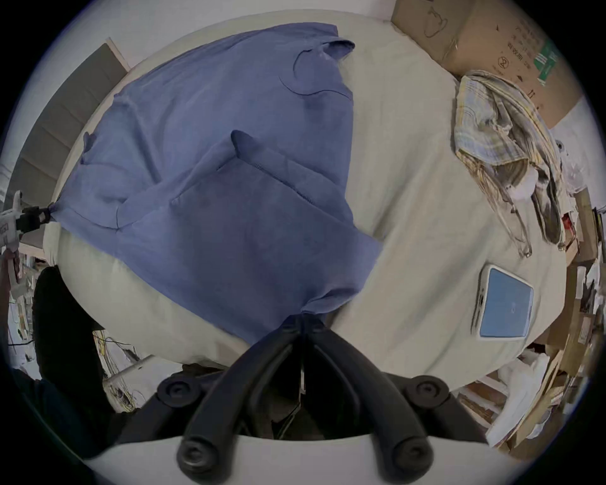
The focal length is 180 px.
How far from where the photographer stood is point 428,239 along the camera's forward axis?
0.390ft

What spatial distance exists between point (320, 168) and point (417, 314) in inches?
5.29

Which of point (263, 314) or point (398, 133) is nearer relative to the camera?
point (263, 314)

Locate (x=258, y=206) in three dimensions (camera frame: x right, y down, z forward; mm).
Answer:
(-32, -27, 126)

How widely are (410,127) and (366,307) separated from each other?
181 mm

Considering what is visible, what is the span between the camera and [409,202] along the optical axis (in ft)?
0.408

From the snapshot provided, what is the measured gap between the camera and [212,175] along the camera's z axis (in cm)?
13.3

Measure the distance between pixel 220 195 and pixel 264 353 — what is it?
11.5 centimetres

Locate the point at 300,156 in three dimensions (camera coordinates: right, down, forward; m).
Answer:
(-0.002, -0.069, 0.133)

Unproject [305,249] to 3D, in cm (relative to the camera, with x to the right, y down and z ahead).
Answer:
(0.2, 0.5, 11.8)

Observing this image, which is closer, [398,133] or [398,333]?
[398,333]

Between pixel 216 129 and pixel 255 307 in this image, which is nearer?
pixel 255 307

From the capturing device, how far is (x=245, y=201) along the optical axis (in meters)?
0.127

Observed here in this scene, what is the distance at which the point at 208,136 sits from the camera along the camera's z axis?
0.140 metres

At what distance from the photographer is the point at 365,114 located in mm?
143

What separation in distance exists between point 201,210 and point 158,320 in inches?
4.21

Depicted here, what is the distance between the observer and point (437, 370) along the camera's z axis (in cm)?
10.0

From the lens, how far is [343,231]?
0.116 m

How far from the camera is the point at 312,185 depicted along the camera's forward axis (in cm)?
12.3

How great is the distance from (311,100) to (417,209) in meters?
0.146

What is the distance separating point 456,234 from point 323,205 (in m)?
0.123
